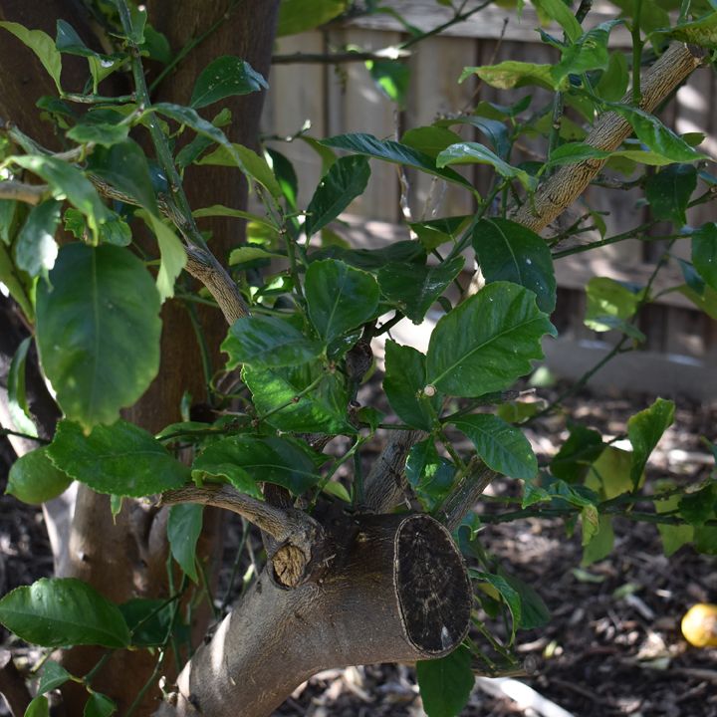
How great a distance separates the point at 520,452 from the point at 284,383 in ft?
0.63

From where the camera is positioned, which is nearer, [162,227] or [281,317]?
[162,227]

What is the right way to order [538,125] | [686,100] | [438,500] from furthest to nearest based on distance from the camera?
[686,100] > [538,125] > [438,500]

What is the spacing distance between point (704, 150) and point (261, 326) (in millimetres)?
2830

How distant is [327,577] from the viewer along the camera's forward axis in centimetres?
92

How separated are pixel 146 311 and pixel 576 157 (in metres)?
0.38

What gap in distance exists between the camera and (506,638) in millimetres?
2250

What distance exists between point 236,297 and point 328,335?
144mm

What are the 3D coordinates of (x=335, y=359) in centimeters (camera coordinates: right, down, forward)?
(-2, 0, 78)

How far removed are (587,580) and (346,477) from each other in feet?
2.44

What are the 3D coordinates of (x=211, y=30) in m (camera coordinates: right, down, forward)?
(-0.17, -0.39, 1.21)

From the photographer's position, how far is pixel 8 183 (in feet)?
1.85

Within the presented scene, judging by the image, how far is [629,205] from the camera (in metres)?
3.43

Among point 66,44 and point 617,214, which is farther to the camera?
point 617,214

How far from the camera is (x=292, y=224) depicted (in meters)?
1.42

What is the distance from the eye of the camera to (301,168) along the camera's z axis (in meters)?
4.09

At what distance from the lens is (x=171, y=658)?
147 cm

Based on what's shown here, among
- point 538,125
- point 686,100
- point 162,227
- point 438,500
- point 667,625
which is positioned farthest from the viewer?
point 686,100

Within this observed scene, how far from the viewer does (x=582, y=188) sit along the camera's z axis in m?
0.91

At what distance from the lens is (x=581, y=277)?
11.7 feet

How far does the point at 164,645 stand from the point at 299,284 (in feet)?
1.71

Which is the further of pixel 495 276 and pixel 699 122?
pixel 699 122

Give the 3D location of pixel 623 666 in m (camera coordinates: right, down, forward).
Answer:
(0.56, 0.66, 2.18)
